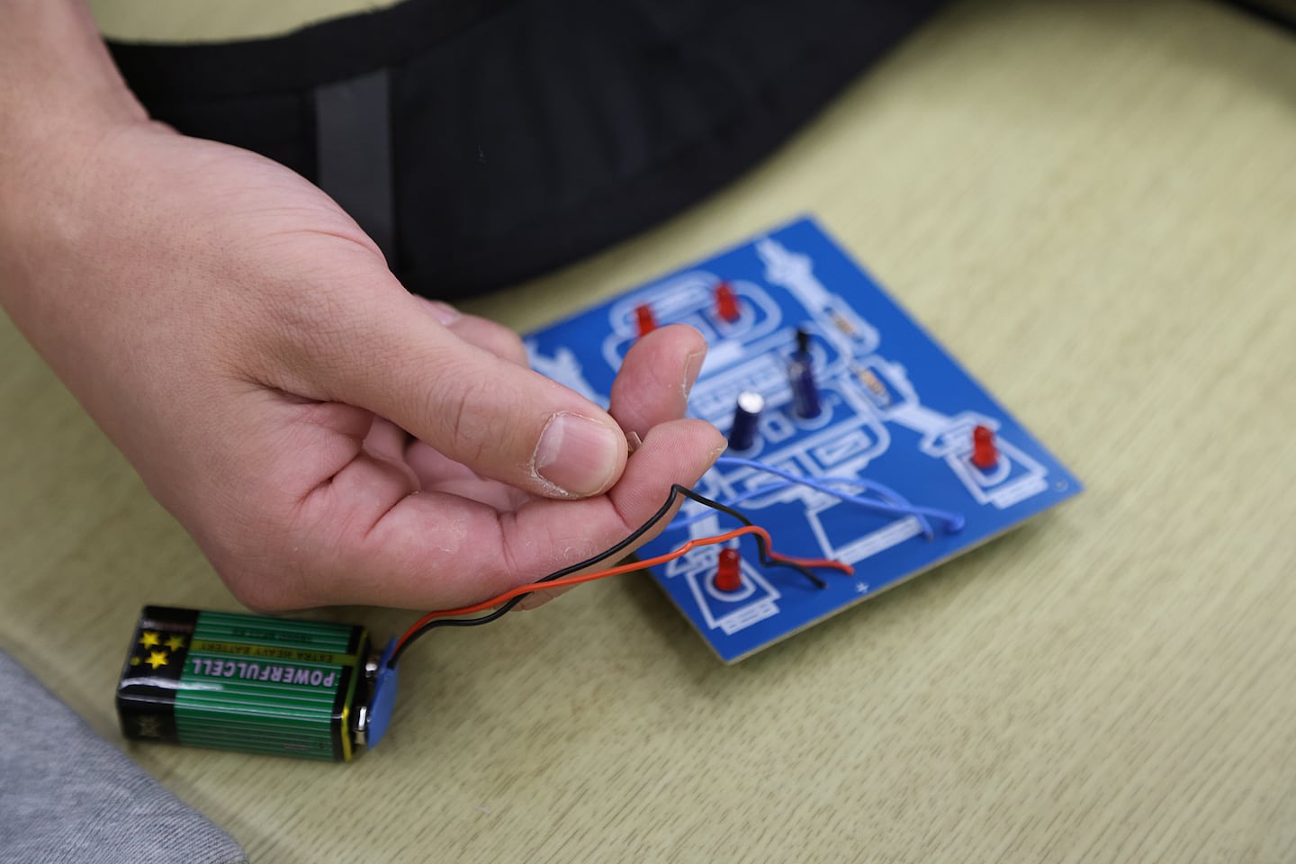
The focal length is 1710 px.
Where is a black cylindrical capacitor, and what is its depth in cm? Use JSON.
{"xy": [803, 380], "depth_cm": 36.8}
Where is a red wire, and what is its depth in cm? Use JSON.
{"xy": [621, 571], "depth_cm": 32.8}
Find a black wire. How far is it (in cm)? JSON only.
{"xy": [609, 553], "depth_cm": 32.2}
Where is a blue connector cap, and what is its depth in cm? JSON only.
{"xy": [382, 697], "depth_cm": 33.1}
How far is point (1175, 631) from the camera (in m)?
0.348
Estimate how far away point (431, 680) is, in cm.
34.5
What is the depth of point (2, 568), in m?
0.360
